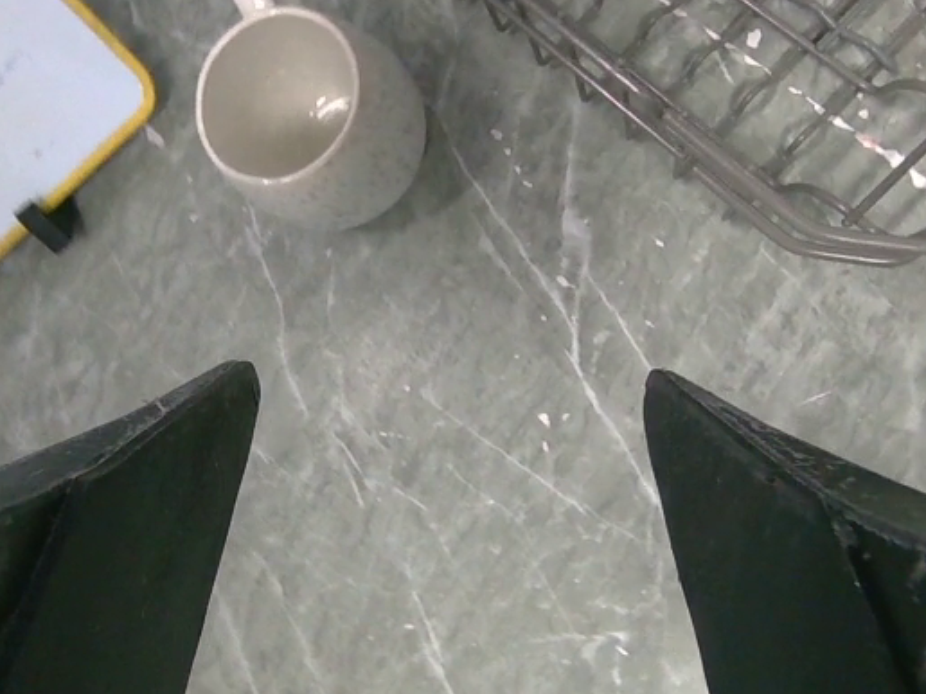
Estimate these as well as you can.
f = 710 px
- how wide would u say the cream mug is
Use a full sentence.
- To fit around the cream mug, the fingers should spread 104 mm.
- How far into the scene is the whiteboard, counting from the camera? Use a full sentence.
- In camera coordinates, the whiteboard has a depth of 376 mm.
